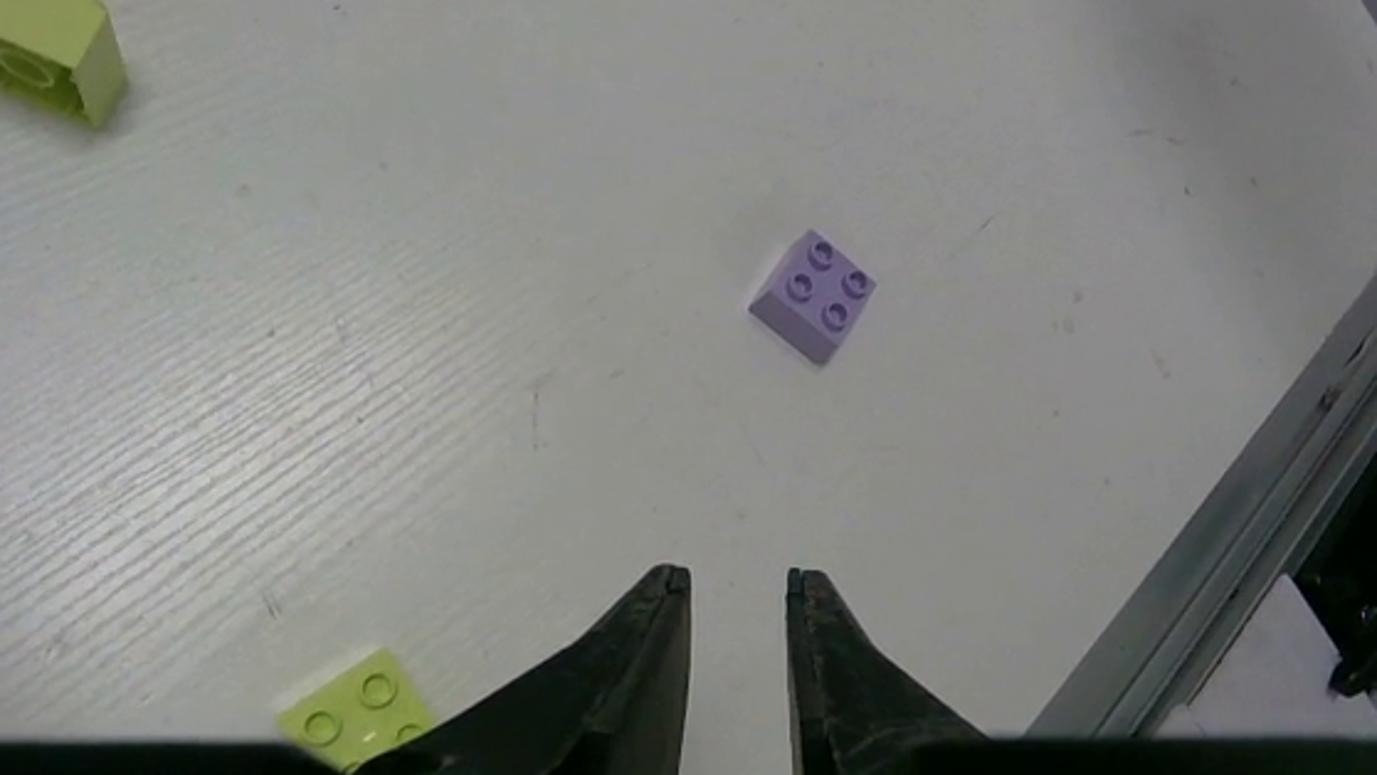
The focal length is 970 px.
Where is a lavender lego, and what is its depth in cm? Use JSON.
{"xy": [815, 297], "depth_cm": 33.9}
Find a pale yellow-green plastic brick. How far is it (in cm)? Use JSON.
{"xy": [62, 65], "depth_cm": 24.2}
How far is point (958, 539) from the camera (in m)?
0.368
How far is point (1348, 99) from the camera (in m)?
0.540
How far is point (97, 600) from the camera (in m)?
0.249
